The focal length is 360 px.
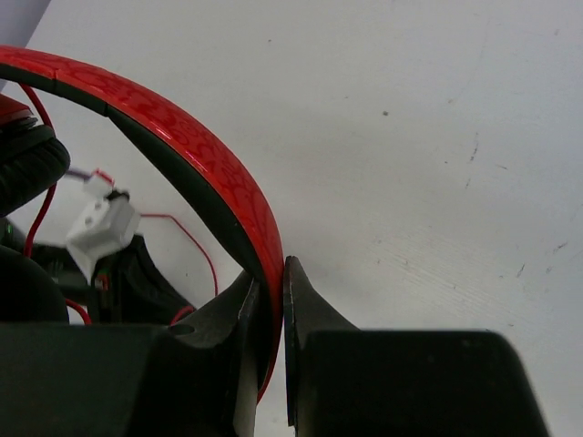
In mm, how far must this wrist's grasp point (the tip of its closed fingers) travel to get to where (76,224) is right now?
223

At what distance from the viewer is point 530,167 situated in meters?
0.37

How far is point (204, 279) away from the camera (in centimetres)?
46.8

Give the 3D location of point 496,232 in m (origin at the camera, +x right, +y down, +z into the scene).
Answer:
(0.214, 0.009, 0.372)

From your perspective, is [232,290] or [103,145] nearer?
[232,290]

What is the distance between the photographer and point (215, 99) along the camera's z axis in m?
0.52

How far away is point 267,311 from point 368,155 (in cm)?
35.1

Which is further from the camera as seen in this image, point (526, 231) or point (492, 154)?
point (492, 154)

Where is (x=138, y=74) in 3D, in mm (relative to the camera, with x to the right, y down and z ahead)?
(-251, -246, 581)

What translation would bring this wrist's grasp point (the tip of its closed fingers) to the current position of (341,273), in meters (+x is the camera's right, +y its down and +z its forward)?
(0.064, 0.041, 0.265)

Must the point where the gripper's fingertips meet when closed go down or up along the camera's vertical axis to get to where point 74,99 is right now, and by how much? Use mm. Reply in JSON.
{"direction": "up", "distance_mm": 51}

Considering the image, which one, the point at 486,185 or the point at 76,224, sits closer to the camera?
the point at 76,224

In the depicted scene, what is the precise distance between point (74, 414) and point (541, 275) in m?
0.42

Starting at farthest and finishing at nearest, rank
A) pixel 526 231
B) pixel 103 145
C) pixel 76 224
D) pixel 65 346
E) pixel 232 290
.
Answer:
pixel 103 145
pixel 526 231
pixel 76 224
pixel 232 290
pixel 65 346

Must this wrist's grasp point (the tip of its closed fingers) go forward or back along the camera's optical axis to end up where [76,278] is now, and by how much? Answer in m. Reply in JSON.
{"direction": "forward", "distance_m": 0.182}

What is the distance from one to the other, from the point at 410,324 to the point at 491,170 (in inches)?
7.43

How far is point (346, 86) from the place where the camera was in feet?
1.50

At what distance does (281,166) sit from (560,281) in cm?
32.9

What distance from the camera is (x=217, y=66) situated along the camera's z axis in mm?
532

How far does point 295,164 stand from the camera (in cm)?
46.0

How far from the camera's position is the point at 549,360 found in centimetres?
33.5

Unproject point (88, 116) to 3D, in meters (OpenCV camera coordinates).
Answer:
(-0.343, -0.181, 0.598)

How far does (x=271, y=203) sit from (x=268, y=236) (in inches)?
13.74

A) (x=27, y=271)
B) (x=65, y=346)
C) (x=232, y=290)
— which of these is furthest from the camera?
(x=27, y=271)

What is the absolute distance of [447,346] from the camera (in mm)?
34

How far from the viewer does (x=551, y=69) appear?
38.6 centimetres

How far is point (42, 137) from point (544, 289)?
1.367 feet
